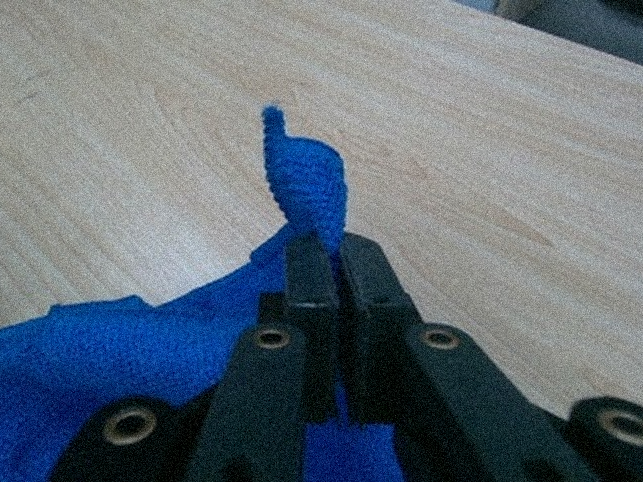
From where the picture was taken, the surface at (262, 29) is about 34 centimeters away.
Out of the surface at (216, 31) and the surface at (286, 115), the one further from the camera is the surface at (216, 31).
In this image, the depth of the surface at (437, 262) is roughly 22 centimeters.
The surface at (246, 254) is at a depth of 22 centimeters.
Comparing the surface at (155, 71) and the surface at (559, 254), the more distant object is the surface at (155, 71).
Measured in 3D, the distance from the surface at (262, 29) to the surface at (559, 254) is 27 centimeters.
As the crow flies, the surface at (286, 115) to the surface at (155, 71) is 11 centimeters.
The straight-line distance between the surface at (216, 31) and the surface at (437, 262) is 26 centimeters.
